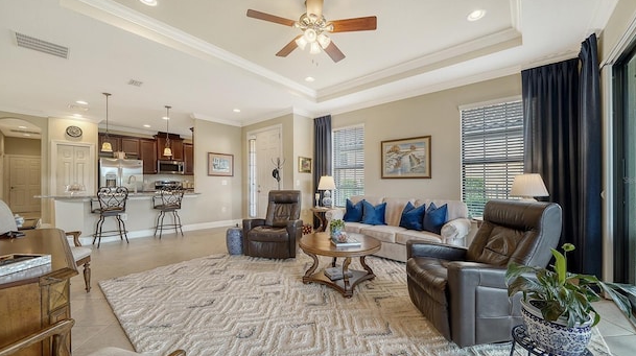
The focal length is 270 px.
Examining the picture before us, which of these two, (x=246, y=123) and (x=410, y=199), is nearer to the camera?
(x=410, y=199)

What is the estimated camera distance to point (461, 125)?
410 cm

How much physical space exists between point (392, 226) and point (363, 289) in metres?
1.66

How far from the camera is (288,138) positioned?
593cm

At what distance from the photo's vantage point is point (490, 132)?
3.87 m

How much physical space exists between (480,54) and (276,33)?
2563mm

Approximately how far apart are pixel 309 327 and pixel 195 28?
133 inches

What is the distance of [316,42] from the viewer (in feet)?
8.78

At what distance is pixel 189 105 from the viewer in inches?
222

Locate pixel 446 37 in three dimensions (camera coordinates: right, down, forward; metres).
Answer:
(1.57, -1.72, 3.22)

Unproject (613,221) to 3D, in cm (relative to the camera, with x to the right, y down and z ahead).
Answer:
(282, 42, 246)

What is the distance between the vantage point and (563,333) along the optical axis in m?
1.16

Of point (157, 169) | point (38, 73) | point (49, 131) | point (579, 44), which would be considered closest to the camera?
point (579, 44)

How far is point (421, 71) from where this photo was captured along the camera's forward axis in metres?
3.88

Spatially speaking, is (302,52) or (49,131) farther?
(49,131)

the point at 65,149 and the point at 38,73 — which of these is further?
the point at 65,149

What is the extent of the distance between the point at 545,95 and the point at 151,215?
279 inches

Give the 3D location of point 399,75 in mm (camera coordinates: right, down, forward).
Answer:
(1273, -1589, 4118)

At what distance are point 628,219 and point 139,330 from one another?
4276mm

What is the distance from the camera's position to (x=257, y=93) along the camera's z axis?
4.80 m

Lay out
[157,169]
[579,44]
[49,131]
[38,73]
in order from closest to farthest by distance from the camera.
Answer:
1. [579,44]
2. [38,73]
3. [49,131]
4. [157,169]

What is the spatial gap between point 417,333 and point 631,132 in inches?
103

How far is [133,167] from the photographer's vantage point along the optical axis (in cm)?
758
